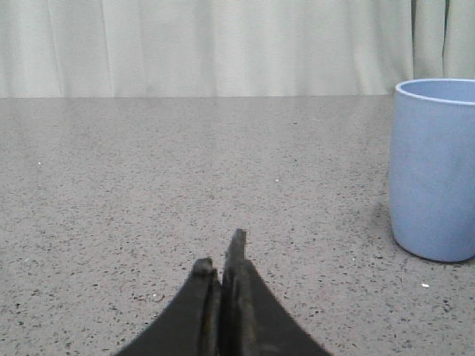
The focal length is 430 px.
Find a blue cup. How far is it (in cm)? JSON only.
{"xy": [449, 149], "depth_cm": 24.1}
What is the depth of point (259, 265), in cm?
28.0
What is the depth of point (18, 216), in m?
0.351
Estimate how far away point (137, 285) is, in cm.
26.2
